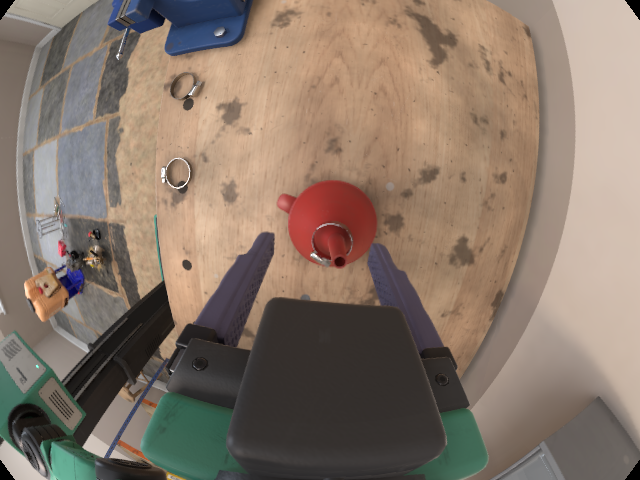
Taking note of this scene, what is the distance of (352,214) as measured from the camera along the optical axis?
0.835ft

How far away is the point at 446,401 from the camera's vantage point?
0.045m

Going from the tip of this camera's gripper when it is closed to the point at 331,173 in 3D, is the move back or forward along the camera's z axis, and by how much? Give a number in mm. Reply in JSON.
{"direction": "forward", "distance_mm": 115}

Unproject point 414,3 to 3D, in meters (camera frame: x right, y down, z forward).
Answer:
(0.140, -0.351, 0.198)

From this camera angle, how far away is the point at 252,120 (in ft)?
0.860

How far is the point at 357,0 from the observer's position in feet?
0.664

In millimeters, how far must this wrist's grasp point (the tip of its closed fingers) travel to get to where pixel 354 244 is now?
97

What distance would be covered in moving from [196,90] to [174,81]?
0.161ft

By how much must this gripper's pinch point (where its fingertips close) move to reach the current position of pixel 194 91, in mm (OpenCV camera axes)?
(-169, -204, 68)

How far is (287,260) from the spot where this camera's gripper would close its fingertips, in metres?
0.159

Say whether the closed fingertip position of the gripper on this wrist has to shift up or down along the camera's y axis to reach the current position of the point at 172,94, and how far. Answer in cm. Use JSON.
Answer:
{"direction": "up", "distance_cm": 21.3}

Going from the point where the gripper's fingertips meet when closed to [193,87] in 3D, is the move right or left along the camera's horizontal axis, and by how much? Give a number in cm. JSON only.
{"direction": "left", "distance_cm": 17.0}

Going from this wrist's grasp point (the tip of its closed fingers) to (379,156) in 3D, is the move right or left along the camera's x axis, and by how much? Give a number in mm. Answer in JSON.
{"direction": "right", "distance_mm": 73}

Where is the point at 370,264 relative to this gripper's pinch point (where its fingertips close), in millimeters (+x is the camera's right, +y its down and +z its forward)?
(34, 11, -7)

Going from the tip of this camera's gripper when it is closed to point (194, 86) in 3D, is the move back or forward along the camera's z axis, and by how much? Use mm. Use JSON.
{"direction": "forward", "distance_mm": 65}

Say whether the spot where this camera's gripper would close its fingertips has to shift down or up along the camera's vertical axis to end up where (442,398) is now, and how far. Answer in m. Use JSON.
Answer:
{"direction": "down", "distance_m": 0.036}

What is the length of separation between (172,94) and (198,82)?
0.048 metres

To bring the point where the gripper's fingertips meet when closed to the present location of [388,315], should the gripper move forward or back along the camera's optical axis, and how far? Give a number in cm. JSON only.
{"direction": "back", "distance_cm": 12.2}

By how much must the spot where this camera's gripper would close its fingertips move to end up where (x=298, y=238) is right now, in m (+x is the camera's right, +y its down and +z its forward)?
(-0.028, -0.008, 0.116)

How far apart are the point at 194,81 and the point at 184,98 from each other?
27 mm
